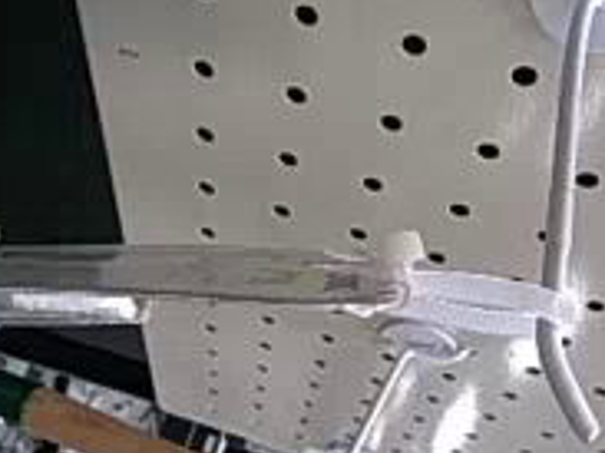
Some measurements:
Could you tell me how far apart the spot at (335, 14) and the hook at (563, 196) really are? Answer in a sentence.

The actual distance between the spot at (335, 14) and the hook at (563, 196) is close to 0.086 metres.

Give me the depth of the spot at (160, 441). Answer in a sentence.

The distance from the camera to the spot at (160, 441) is 0.264 metres.

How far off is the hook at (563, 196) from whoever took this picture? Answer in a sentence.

The distance between the lens and the hook at (563, 196) is 0.130 metres.

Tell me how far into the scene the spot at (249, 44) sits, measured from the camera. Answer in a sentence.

From the lens, the spot at (249, 44) is about 0.204 metres away.

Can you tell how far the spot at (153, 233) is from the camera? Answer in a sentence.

The camera sees the spot at (153, 233) at a depth of 0.303 metres.

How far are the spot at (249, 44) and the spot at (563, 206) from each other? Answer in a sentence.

As the crow flies, the spot at (249, 44) to the spot at (563, 206) is 0.108 metres.

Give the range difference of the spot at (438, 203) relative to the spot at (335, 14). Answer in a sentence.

Depth-wise, the spot at (438, 203) exceeds the spot at (335, 14) by 0.045 metres.

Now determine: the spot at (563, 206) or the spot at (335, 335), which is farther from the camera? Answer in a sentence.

Of the spot at (563, 206) and the spot at (335, 335), the more distant from the viewpoint is the spot at (335, 335).

